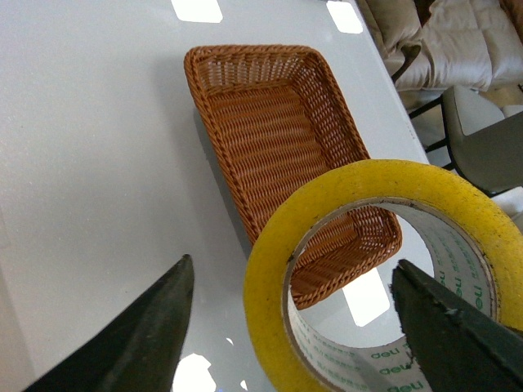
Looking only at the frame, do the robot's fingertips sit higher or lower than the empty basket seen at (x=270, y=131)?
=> lower
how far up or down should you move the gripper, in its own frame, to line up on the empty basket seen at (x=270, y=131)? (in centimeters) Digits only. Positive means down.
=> 8.3
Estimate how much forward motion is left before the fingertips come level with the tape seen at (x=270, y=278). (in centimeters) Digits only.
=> 0.8
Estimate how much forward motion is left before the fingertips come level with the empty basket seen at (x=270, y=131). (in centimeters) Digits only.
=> 38.5
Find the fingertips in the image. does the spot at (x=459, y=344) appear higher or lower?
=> lower
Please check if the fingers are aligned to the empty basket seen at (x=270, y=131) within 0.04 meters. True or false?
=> false
